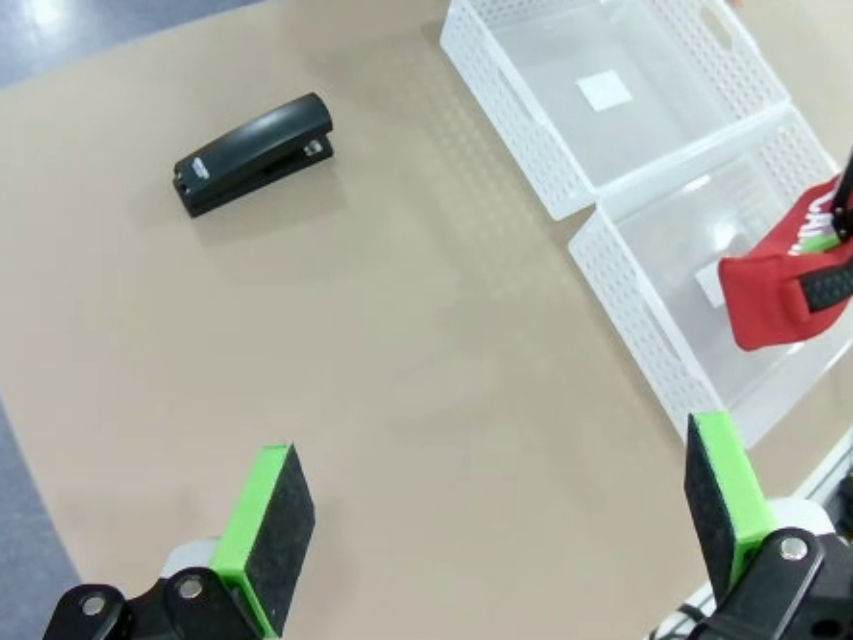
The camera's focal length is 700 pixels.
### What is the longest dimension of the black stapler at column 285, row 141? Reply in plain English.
Best guess, 4.6 in.

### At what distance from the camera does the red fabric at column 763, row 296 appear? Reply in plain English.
Roughly 18.1 in from the viewpoint.

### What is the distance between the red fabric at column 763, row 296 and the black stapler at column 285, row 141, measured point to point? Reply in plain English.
Around 14.0 in, point to point.

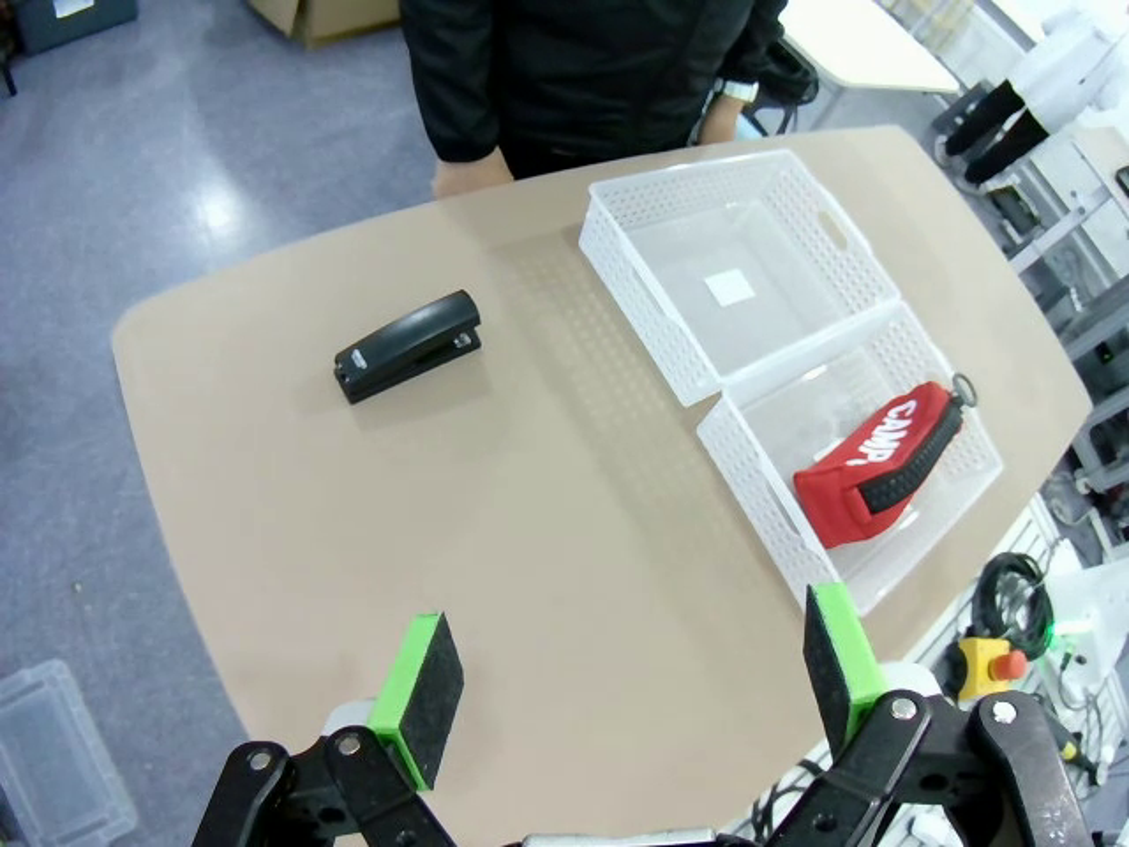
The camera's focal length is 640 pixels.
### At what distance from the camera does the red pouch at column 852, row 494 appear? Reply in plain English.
Roughly 18.9 in from the viewpoint.

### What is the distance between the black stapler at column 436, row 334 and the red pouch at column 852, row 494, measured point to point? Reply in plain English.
Around 13.8 in, point to point.

